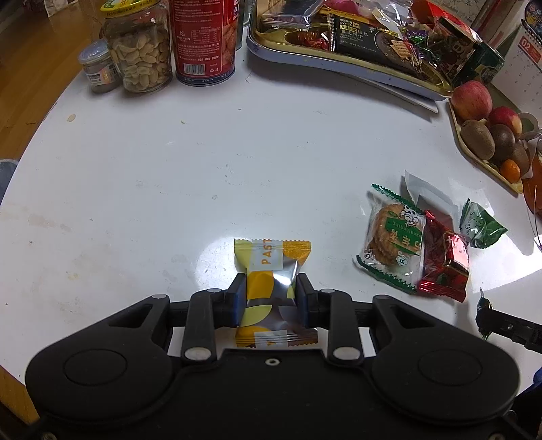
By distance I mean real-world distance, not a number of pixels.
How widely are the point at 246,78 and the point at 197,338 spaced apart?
0.290 m

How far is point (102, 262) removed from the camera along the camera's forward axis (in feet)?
0.559

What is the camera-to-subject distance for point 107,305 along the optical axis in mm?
159

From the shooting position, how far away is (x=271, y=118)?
0.248m

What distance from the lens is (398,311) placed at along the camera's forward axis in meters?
0.084

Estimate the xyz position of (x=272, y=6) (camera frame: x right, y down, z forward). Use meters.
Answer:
(-0.002, -0.264, 0.229)

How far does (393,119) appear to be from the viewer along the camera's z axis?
28.1 centimetres

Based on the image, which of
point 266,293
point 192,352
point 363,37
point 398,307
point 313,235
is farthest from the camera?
point 363,37

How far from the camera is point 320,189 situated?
0.732ft

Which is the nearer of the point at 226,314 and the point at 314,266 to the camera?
the point at 226,314

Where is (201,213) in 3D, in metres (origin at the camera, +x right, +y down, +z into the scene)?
(-0.059, -0.006, 0.199)

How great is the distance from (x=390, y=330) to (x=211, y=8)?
0.267m

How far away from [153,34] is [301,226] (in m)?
0.243

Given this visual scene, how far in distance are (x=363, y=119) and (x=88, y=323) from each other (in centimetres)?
34.7

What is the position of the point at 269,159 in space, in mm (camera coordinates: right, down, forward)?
(-3, -55, 228)

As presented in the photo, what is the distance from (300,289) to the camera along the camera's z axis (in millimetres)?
130

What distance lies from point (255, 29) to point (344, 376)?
315mm

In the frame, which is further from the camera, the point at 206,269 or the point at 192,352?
the point at 206,269

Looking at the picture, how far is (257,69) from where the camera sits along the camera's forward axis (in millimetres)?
279

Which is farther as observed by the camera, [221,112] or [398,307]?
[221,112]

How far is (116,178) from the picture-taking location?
0.199 meters

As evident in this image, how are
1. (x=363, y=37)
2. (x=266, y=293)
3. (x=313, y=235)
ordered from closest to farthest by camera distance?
(x=266, y=293)
(x=313, y=235)
(x=363, y=37)

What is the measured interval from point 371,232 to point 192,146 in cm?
18.0
